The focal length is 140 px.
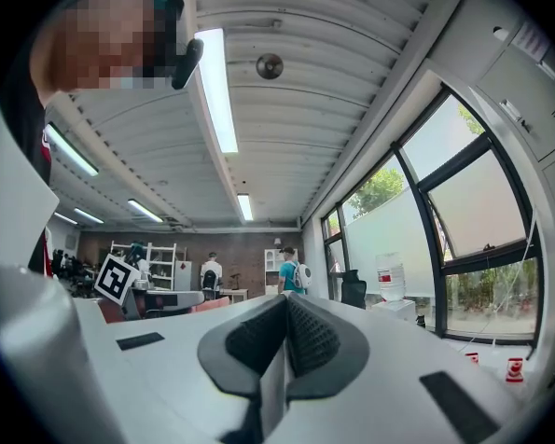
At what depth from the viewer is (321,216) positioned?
4.27 meters

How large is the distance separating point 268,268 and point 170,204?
148.73 inches

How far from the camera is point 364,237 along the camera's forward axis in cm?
236.1

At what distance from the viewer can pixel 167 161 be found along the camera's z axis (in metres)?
2.21

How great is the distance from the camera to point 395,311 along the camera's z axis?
0.80 m

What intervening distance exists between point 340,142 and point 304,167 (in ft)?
2.71

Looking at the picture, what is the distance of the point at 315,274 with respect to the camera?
3.93m

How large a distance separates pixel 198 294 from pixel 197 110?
1878 mm

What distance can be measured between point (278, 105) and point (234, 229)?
4.22 metres

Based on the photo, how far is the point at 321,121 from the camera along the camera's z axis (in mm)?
1675

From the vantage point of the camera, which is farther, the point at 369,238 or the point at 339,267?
the point at 339,267

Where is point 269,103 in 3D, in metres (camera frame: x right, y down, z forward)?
(-0.122, -1.472, 1.448)

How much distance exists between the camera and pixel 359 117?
1.54 metres

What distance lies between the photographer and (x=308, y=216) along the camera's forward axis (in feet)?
14.56

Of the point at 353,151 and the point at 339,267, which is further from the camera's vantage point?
the point at 339,267

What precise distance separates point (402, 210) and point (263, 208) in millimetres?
3459

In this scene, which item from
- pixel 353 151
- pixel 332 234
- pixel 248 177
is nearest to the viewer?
pixel 353 151

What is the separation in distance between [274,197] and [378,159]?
2.49 m

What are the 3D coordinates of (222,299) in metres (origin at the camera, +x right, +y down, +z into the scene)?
(-0.960, 1.333, 2.172)

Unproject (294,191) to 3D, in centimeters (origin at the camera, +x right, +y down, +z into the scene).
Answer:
(41.3, -75.4, 342.8)

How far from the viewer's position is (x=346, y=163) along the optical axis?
2.14 metres

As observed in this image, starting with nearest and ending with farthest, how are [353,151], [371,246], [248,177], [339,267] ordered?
[353,151], [371,246], [248,177], [339,267]

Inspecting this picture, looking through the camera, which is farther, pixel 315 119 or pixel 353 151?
pixel 353 151
